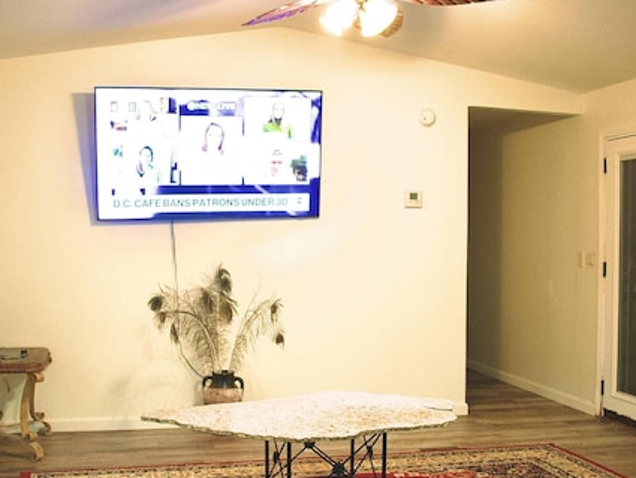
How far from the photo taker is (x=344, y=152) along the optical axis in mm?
5267

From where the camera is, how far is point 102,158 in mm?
4714

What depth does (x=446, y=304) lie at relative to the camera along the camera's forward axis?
5445 mm

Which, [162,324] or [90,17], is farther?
[162,324]

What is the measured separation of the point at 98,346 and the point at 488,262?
3.76 meters

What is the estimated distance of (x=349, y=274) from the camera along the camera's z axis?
17.3ft

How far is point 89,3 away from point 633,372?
4125 millimetres

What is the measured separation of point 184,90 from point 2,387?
2.25 metres

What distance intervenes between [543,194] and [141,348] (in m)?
3.41

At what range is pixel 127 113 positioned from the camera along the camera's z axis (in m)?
4.73

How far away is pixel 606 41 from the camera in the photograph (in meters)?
4.47

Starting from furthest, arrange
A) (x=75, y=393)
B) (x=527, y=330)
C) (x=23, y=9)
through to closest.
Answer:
(x=527, y=330) → (x=75, y=393) → (x=23, y=9)

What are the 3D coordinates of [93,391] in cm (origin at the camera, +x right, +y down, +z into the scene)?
(-148, 101, 489)

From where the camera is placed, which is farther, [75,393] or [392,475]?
[75,393]

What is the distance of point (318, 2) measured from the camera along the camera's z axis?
132 inches

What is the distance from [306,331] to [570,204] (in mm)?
2282

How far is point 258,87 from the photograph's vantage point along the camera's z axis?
5.11 meters

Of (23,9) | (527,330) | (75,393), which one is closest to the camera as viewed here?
(23,9)

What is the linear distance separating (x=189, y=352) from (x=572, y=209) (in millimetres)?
3062

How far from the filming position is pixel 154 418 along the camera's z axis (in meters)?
3.20

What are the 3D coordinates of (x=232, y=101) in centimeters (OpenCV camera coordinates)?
(-55, -88, 486)

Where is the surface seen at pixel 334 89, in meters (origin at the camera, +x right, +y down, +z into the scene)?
(0.11, -1.03, 5.26)

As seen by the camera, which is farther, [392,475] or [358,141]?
[358,141]
